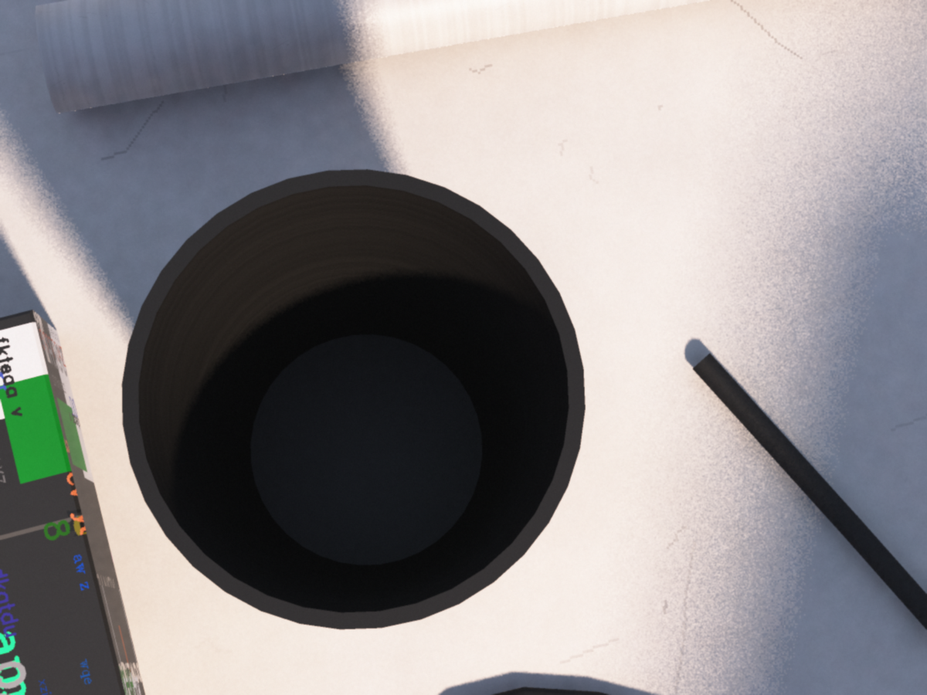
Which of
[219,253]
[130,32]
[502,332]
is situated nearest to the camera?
[219,253]

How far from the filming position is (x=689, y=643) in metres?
0.50

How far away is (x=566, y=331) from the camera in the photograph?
0.40 metres

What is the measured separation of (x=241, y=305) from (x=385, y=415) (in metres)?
0.07

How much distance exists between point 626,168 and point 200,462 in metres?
0.13

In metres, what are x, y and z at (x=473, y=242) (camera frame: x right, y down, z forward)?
(0.002, -0.020, 0.415)

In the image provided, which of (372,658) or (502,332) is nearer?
(502,332)

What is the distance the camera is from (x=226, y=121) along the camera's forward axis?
0.52 metres

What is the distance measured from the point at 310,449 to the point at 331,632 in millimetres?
41

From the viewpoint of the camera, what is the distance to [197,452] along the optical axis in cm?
44.5

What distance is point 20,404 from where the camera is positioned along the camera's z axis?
47.2cm

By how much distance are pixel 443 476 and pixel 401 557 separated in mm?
21

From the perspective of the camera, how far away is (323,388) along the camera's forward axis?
50.5 centimetres

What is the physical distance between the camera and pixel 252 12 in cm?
49.5

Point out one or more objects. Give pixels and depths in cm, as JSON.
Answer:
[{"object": "cup", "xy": [353, 399], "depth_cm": 50.5}]

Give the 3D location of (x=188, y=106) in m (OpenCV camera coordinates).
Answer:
(-0.064, -0.056, 0.518)

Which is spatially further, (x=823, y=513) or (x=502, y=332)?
(x=823, y=513)

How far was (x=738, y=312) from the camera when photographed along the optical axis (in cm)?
51.4
